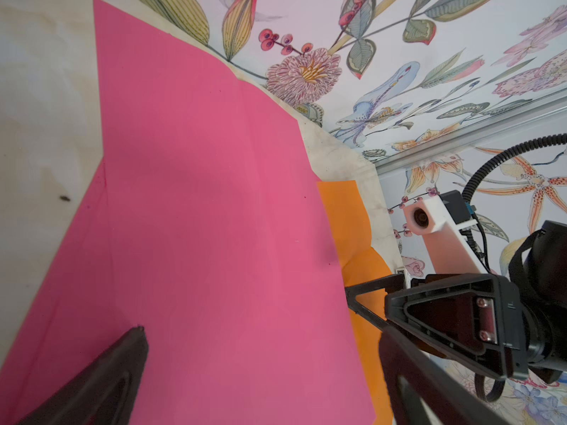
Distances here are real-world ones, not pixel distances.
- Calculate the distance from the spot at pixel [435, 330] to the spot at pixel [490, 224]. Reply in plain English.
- From the spot at pixel [435, 330] to the spot at pixel [490, 224] it is 525 millimetres.
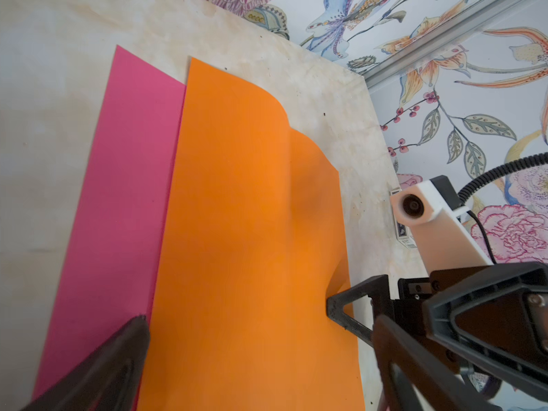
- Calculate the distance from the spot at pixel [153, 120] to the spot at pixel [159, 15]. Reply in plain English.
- From the spot at pixel [153, 120] to the spot at pixel [159, 15] it is 72 millimetres.
